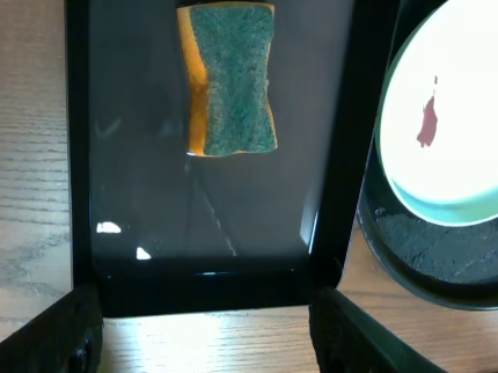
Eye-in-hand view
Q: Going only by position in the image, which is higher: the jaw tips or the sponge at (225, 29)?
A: the sponge at (225, 29)
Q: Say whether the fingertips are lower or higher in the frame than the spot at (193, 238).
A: lower
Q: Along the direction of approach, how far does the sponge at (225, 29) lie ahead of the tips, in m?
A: 0.157 metres
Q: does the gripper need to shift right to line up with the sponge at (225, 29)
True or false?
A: true
